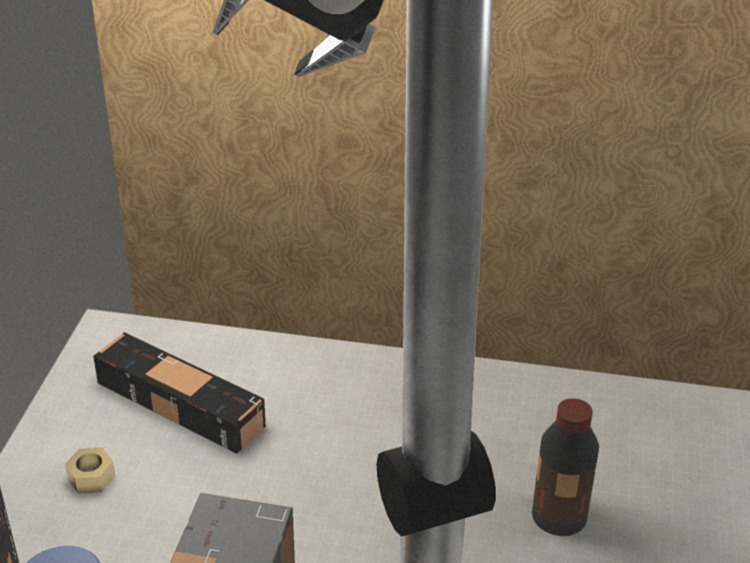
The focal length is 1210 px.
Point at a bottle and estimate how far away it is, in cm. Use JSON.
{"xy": [565, 470], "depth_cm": 104.4}
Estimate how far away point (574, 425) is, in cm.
102.5
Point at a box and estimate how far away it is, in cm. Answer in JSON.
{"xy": [181, 391], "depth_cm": 118.3}
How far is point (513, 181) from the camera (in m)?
1.331
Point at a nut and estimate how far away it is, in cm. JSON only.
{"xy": [92, 478], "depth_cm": 111.7}
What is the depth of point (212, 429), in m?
1.172
